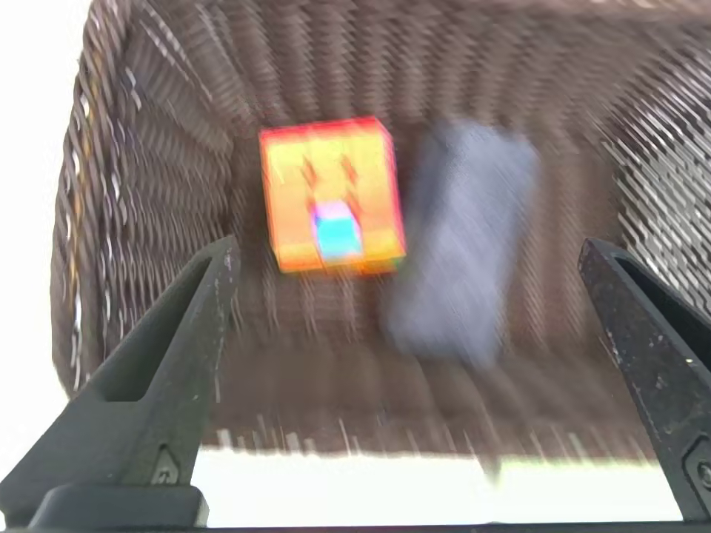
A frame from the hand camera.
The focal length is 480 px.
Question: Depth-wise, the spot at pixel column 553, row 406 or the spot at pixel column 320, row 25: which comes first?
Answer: The spot at pixel column 553, row 406.

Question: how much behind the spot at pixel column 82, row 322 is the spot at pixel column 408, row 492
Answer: 8.6 cm.

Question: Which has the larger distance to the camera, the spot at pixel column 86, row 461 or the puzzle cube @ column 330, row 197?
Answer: The puzzle cube @ column 330, row 197.

